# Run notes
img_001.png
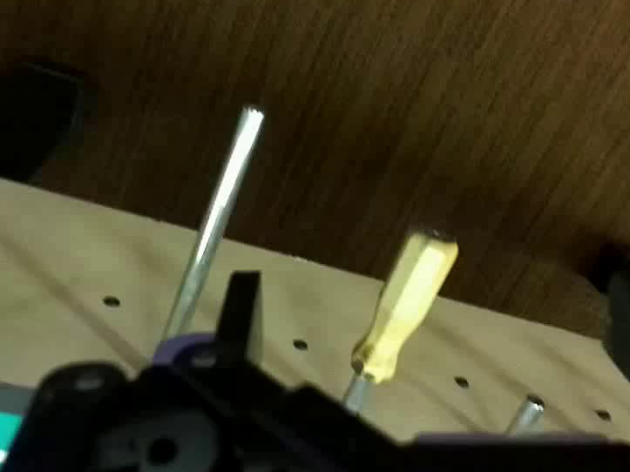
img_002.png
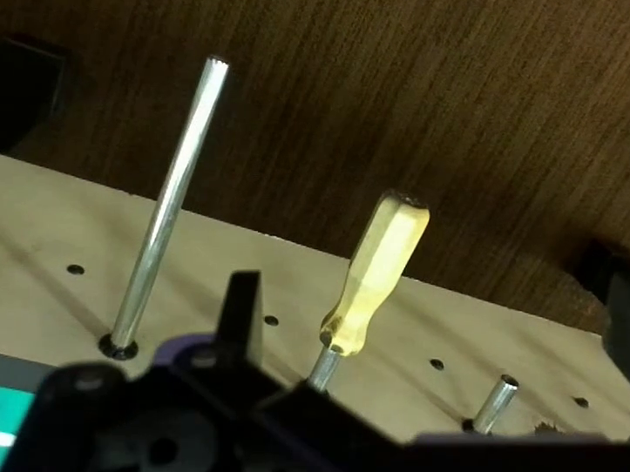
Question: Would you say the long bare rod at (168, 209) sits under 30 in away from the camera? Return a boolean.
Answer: true

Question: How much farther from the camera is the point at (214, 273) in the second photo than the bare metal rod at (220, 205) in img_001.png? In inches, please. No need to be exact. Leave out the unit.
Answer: 7

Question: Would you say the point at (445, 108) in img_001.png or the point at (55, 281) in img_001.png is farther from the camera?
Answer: point at (445, 108) in img_001.png

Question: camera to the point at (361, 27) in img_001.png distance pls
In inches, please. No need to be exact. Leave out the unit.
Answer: 47

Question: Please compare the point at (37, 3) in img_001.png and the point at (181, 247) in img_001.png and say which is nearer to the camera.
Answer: point at (181, 247) in img_001.png

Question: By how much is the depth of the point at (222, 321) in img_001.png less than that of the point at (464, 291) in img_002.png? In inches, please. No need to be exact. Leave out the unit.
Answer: 54

